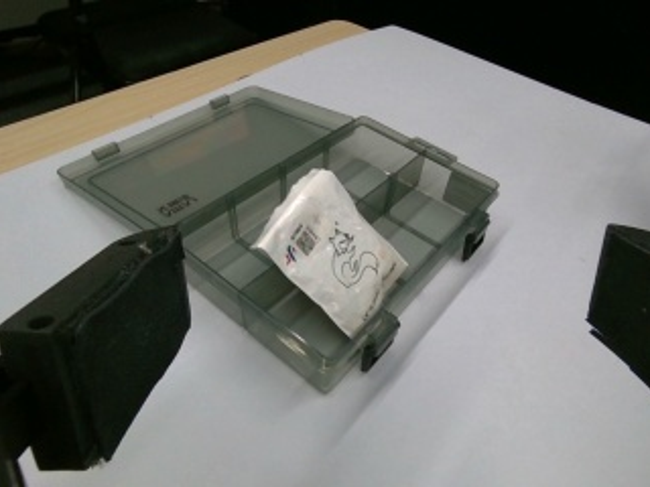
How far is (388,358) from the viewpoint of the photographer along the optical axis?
25.8cm

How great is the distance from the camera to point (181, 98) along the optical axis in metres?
0.477

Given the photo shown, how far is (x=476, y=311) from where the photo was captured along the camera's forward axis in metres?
0.286

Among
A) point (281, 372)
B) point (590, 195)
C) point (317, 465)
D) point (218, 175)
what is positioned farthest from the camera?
point (590, 195)

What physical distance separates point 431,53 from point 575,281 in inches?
15.28

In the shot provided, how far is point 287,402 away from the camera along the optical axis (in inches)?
9.33

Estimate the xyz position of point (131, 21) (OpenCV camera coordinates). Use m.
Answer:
(-0.449, -0.518, 1.061)

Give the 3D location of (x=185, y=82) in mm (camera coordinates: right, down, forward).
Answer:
(-155, -181, 508)

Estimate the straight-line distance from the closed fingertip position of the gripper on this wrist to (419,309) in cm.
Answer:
18.1

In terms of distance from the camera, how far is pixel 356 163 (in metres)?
0.391

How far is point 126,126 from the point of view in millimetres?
406

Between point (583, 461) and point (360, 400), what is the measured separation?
122 millimetres

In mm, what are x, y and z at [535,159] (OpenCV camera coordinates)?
(207, -83, 416)

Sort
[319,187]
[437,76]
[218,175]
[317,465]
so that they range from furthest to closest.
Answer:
[437,76] > [218,175] > [319,187] > [317,465]

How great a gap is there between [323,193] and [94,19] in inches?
41.54

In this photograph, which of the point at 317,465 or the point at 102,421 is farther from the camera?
the point at 317,465

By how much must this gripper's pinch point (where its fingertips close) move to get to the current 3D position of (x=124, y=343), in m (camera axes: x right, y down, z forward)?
(-0.052, 0.009, -0.038)

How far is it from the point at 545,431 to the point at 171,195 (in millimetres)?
287

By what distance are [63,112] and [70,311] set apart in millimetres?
463

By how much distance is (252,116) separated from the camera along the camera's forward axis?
1.366 ft

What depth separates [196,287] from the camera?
0.286 meters

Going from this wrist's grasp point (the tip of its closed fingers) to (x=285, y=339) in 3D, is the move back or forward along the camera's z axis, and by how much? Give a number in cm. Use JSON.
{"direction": "forward", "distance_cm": 11.2}

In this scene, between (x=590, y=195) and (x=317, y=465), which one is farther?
(x=590, y=195)

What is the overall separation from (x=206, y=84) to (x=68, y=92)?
1.318 meters

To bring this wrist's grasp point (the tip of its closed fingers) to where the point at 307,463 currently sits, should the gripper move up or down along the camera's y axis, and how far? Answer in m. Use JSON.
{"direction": "down", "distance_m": 0.100}

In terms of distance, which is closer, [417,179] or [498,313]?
[498,313]

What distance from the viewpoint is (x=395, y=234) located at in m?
0.330
